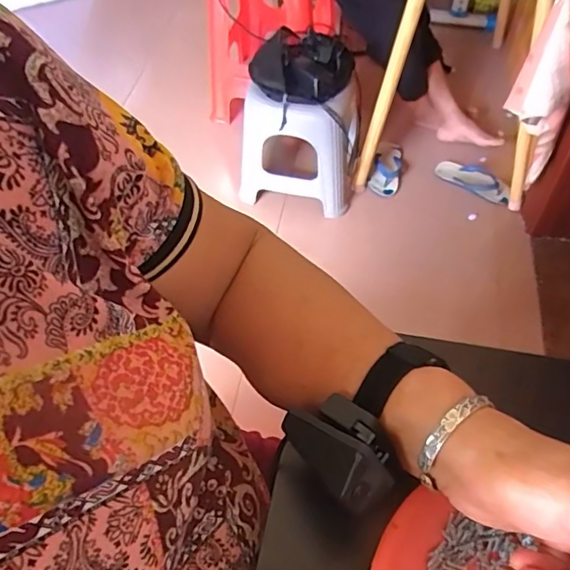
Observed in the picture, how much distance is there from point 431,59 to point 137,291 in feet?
5.21

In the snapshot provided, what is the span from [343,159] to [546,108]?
0.49 m

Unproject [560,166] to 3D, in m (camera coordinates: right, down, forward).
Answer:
(0.708, -0.301, 1.361)

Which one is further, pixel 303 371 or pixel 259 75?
pixel 259 75

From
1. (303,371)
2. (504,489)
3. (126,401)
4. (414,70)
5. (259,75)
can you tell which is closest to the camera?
(504,489)

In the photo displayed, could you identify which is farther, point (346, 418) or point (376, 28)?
point (376, 28)

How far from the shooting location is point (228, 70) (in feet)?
5.66

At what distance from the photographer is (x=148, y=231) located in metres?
0.29

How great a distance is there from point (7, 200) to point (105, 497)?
0.13m

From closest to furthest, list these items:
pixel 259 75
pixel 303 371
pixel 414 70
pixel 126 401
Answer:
pixel 126 401
pixel 303 371
pixel 259 75
pixel 414 70

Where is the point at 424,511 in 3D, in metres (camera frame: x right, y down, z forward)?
(0.081, 0.131, 0.295)

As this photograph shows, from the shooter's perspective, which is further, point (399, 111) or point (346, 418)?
point (399, 111)

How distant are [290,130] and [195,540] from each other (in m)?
1.20

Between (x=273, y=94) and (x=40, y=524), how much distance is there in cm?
126.6

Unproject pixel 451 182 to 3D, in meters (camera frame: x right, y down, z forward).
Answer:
(0.509, -0.308, 1.629)

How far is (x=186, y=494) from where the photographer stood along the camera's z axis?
0.27 metres

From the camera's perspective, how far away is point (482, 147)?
169.4cm

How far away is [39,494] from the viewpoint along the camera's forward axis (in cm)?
19.9

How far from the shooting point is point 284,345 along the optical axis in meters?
0.33

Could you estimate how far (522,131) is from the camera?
4.323ft

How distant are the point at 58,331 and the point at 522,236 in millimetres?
1508

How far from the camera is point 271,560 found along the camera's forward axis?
33.5 centimetres

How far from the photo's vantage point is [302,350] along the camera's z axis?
1.043ft
